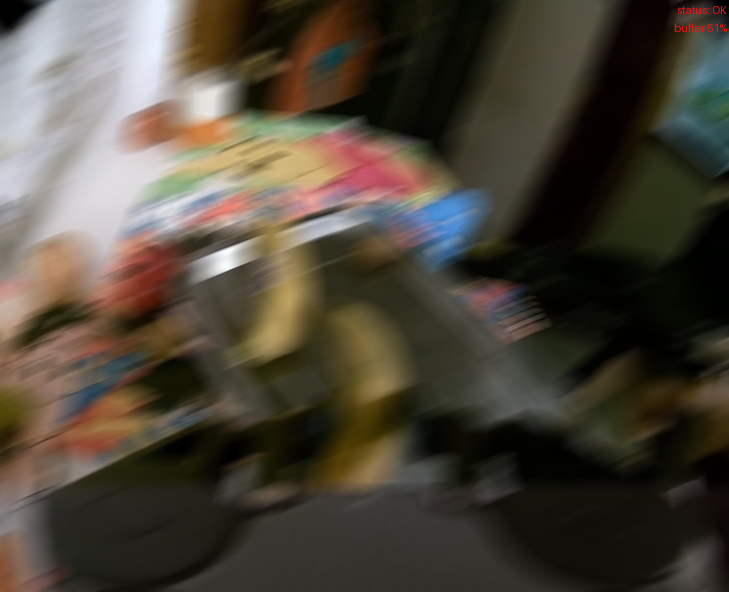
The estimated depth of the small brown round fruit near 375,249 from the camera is 0.28 meters.
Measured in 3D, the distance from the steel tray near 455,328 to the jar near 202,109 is 0.40 meters.
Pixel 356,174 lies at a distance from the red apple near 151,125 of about 0.30 meters.
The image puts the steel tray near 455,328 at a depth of 0.27 meters.
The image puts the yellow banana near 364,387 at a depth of 0.13 meters.
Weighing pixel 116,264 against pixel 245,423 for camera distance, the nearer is pixel 245,423.
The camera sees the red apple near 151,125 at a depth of 0.34 meters.
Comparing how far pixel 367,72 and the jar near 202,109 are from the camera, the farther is pixel 367,72.
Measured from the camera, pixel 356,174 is 0.42 meters away.
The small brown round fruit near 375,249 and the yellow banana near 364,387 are 0.17 meters apart.
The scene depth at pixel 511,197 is 1.10 meters.
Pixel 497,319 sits 0.26 meters from the camera.
